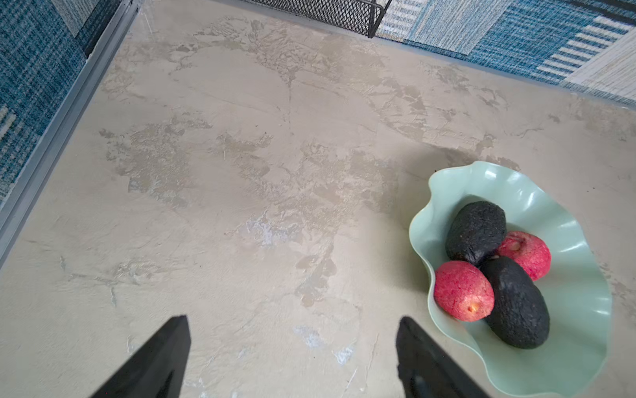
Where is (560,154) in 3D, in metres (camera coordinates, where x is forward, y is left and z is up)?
(0.487, -0.407, 0.072)

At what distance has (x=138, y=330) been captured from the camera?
253 mm

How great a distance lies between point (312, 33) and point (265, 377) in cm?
47.4

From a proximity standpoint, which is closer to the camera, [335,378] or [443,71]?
[335,378]

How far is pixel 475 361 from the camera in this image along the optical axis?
0.332 m

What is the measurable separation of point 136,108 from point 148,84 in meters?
0.039

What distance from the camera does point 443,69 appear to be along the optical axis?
493 millimetres

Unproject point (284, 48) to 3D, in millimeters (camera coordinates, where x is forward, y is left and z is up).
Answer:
(422, 57, 234)

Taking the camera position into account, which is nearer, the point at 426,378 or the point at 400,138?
the point at 426,378

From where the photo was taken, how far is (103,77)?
1.072 feet

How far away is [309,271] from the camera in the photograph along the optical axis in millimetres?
316

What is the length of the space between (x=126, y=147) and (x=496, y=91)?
0.607 metres

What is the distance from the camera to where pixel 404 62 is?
476 mm

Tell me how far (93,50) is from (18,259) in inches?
11.67

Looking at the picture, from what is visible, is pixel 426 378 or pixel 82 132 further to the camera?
pixel 82 132

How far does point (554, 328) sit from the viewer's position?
336 millimetres

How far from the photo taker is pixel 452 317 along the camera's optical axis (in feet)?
1.006
